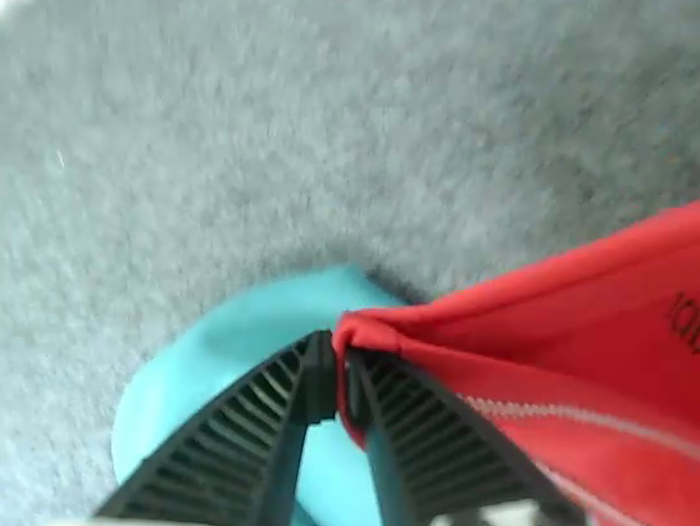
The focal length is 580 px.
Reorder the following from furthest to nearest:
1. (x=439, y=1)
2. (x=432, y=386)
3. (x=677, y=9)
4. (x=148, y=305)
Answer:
(x=148, y=305)
(x=439, y=1)
(x=677, y=9)
(x=432, y=386)

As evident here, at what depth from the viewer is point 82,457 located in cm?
35.2

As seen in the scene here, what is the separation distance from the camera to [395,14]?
0.955 ft

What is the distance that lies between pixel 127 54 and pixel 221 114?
0.08 metres

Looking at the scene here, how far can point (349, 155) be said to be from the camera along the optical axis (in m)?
0.30

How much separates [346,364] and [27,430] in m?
0.32

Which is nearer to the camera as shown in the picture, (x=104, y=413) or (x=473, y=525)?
(x=473, y=525)

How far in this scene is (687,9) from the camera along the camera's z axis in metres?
0.24

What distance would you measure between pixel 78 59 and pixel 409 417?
351 millimetres

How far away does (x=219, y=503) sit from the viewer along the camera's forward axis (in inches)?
3.31

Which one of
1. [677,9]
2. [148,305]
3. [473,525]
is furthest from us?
[148,305]

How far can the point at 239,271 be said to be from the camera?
0.32m

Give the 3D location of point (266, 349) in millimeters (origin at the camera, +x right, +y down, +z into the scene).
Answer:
(-35, 36, 244)

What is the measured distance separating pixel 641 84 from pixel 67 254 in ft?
1.08

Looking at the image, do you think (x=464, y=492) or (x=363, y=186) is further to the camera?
(x=363, y=186)

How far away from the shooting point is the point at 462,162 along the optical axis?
10.90 inches

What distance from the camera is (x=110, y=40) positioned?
35.5 cm

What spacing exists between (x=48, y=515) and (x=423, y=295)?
10.56 inches

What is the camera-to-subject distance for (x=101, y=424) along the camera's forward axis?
348mm

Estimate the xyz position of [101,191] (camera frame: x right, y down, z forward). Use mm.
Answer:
(-149, -43, 354)

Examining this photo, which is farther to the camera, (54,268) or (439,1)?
(54,268)

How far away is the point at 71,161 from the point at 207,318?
0.17 m

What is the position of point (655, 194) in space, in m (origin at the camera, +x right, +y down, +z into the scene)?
(0.132, -0.030, 0.246)
